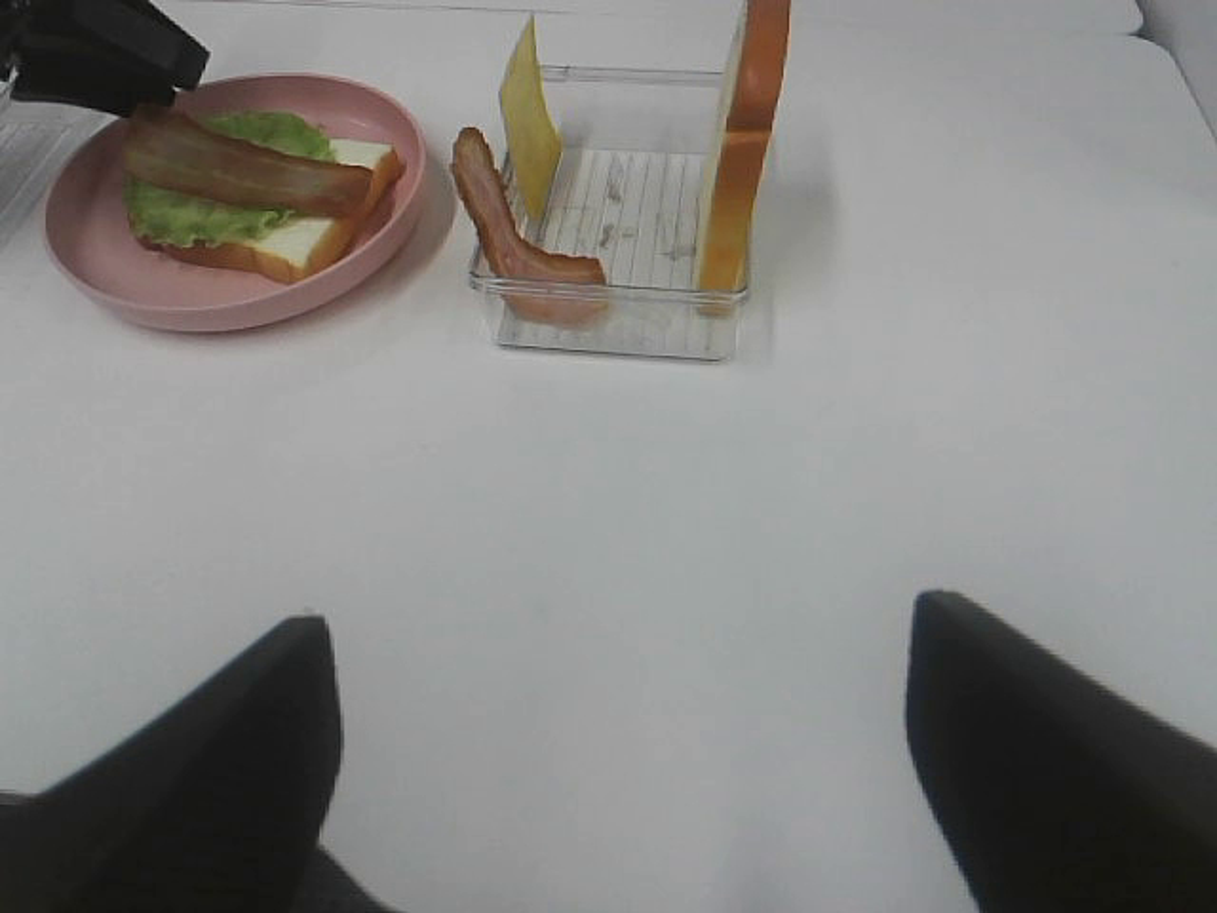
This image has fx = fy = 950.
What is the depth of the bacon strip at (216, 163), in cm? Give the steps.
True size ≈ 12.5 cm
Edges: (126, 137), (358, 205)
Size in the image = √((358 - 126)² + (205 - 137)²) = 242 px
Distance from the camera = focal length × true size / size in the image = 950 × 12.5 / 242 = 49.1 cm
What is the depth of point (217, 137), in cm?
50.7
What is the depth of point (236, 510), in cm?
41.7
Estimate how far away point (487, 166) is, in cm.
45.1
